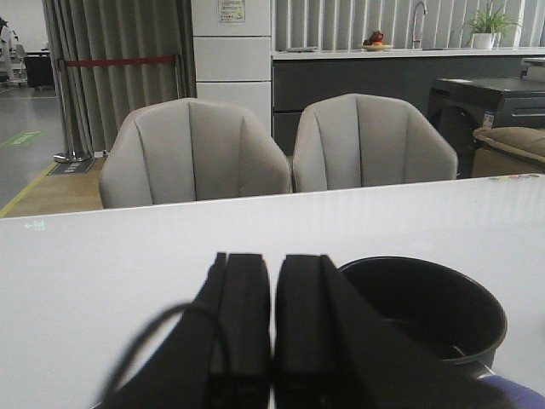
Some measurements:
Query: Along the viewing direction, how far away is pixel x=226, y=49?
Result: Approximately 103.9 inches.
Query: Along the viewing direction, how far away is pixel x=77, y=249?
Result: Approximately 27.1 inches.
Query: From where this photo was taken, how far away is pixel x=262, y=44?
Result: Approximately 104.7 inches.
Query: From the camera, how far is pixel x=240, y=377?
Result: Approximately 2.9 inches.
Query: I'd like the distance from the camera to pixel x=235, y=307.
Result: Approximately 3.5 inches.
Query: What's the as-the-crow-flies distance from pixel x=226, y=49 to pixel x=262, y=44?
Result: Approximately 9.0 inches.
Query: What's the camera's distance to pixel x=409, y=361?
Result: Approximately 2.7 inches.
